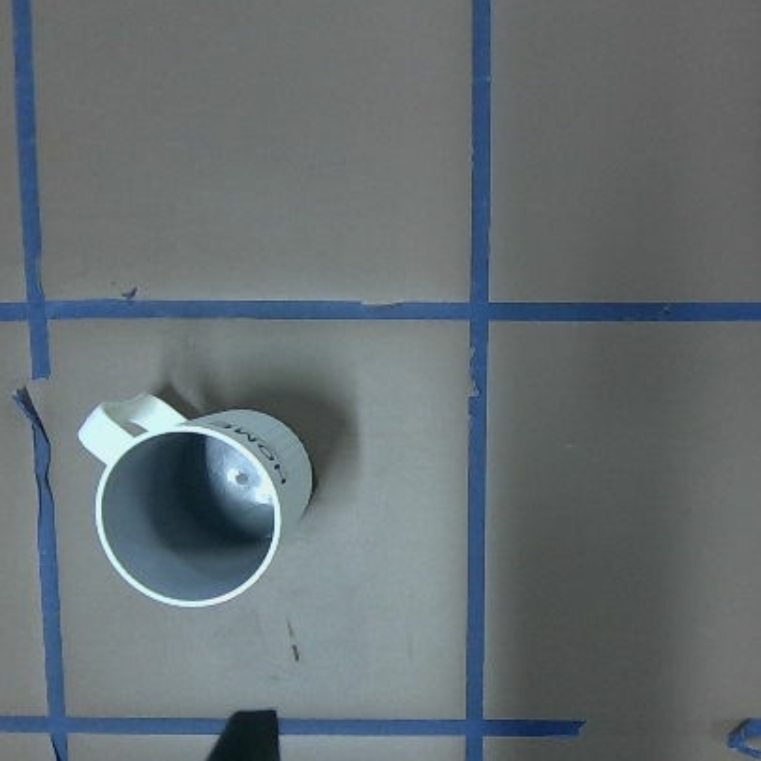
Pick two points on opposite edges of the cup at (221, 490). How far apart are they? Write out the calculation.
Actual size ~ 11.2 cm
Endpoints: (96, 515), (310, 474)
Size in the image = sqrt((310 - 96)**2 + (515 - 474)**2) = 218 px
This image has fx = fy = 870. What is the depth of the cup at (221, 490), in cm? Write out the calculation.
Distance = focal length * actual size / size in the image = 870 * 11.2 / 218 = 44.7 cm
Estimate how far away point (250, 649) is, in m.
0.50
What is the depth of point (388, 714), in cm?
50.3
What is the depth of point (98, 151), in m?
0.46
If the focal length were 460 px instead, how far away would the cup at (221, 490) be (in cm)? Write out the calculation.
Distance = focal length * actual size / size in the image = 460 * 11.2 / 218 = 23.6 cm
